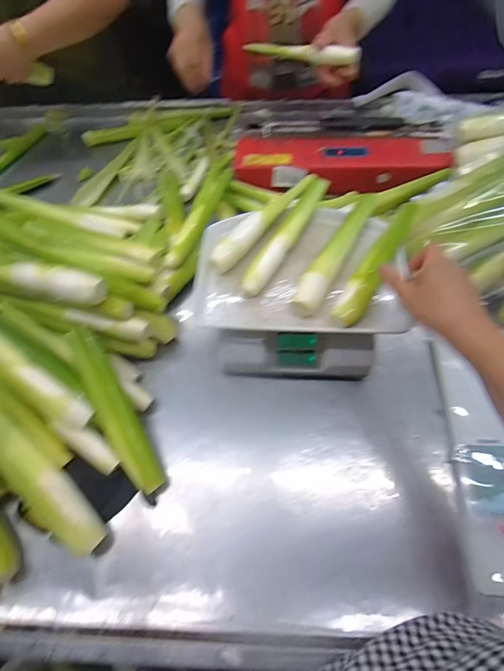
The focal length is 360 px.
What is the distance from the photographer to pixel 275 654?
40.7 cm

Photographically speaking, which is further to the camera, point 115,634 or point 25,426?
point 25,426

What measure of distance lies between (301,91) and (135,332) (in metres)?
0.79

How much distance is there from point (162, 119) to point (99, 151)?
0.641ft

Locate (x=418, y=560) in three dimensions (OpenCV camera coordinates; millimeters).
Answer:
(215, 290, 467)

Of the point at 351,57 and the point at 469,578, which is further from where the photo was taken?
the point at 351,57

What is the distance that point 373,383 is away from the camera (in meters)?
0.57

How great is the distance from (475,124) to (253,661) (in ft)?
2.88

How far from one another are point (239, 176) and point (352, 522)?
0.66 m

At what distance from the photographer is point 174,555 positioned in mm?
478

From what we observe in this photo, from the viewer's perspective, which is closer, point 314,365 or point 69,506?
point 69,506

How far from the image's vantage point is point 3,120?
3.375 ft

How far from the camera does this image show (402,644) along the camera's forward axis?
0.30 meters

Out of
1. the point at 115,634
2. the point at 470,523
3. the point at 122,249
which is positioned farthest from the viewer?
the point at 122,249

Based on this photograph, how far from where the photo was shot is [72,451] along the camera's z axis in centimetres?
51.5

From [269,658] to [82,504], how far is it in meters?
0.29

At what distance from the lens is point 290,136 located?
0.77 m

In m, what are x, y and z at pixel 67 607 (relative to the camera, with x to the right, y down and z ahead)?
(-0.227, 0.335, 0.446)

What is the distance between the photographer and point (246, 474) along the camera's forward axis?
1.689 ft

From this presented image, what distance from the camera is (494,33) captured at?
1.00 meters

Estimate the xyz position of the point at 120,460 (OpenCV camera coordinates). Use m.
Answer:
(-0.182, 0.172, 0.498)

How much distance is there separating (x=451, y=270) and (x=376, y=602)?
40.4cm

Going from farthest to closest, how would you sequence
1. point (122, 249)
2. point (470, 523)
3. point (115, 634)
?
point (122, 249) > point (470, 523) > point (115, 634)
